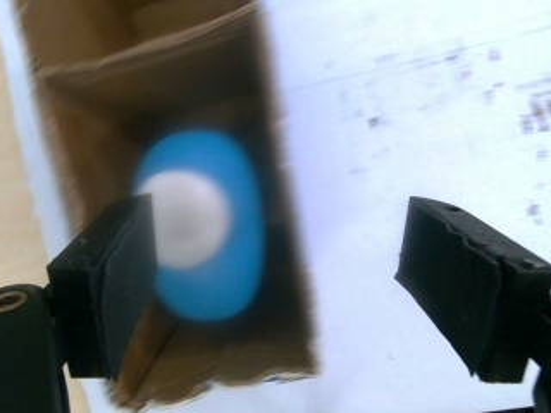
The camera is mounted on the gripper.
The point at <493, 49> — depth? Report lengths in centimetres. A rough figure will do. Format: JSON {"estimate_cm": 30}
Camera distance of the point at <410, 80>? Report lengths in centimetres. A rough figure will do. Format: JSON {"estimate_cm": 31}
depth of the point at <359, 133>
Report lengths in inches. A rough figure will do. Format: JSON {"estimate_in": 12}
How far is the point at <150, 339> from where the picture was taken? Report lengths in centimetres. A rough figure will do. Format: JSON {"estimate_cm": 20}
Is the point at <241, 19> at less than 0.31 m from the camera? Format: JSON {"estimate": true}
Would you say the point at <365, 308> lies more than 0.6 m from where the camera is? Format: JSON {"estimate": false}
